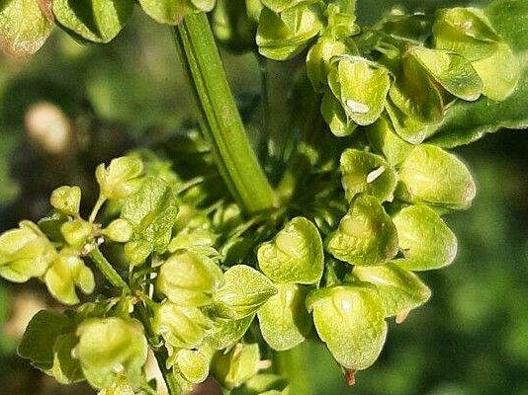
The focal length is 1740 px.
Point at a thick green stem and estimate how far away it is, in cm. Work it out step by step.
Position in the image: (221, 116)
Edge pixels: (186, 17), (257, 210)
Size in the image = sqrt((257 - 186)^2 + (210 - 17)^2) = 206 px
Physical size ≈ 1.3 cm
Distance = focal length * physical size / size in the image = 1740 * 1.3 / 206 = 11.0 cm
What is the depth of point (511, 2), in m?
0.116
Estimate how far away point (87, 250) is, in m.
0.101
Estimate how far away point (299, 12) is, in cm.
10.8
